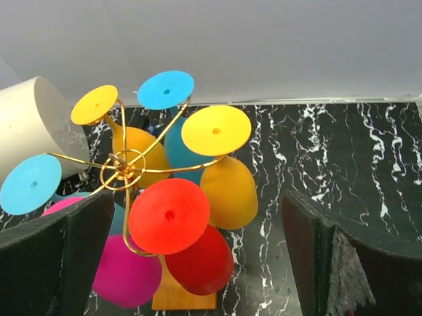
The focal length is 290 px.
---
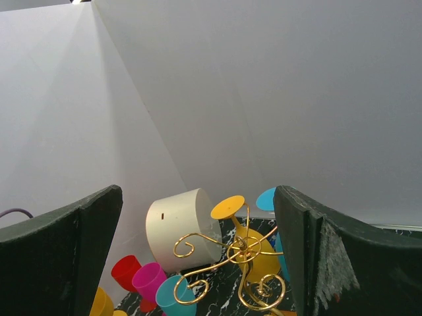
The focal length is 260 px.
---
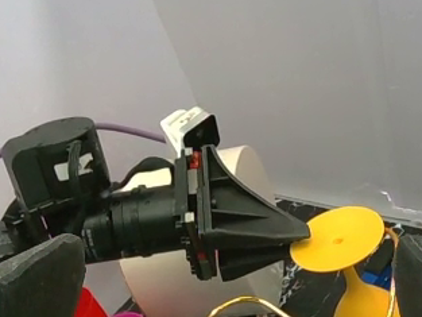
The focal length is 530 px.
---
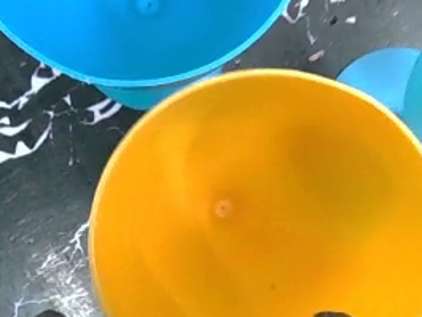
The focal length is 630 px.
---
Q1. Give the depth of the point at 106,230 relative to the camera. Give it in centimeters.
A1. 14.4

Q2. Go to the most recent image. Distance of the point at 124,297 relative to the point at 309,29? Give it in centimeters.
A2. 19.8

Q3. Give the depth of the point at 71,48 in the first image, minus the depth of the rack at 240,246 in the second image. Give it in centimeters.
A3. 39.4

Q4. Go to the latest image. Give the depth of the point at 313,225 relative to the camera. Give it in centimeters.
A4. 20.0

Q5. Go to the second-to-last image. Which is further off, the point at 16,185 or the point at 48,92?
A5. point at 48,92

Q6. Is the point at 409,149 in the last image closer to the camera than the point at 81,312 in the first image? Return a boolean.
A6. False

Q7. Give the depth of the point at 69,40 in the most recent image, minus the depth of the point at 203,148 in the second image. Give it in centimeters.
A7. -84.9

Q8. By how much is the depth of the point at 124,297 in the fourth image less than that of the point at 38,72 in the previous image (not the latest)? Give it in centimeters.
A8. 67.3

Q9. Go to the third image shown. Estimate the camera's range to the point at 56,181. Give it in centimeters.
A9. 39.8

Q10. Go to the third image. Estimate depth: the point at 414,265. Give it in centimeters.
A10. 12.6

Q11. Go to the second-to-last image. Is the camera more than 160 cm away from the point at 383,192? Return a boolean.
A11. False

